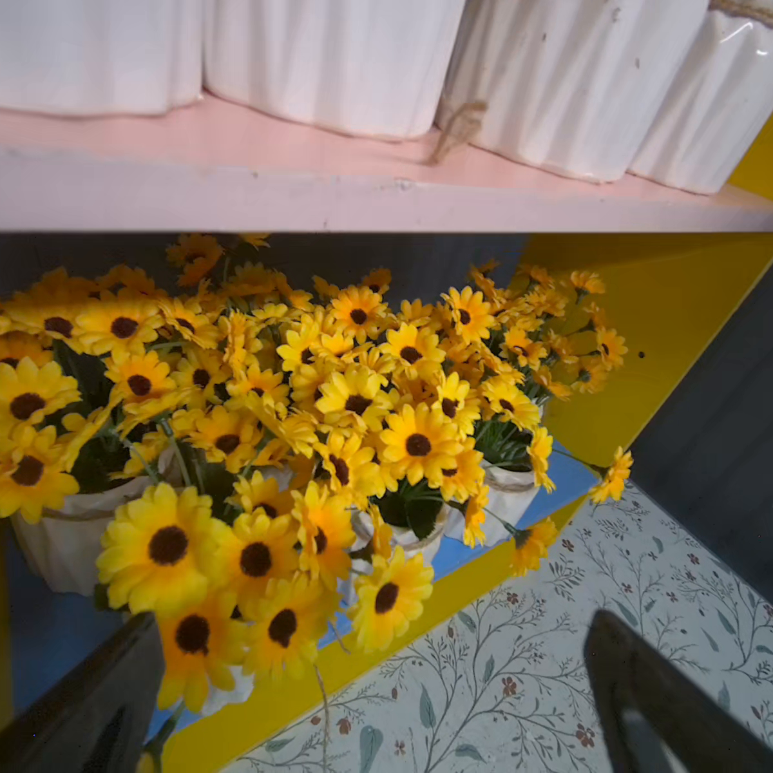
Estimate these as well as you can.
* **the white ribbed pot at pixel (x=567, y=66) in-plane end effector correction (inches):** 2.6 to the right and 4.4 up
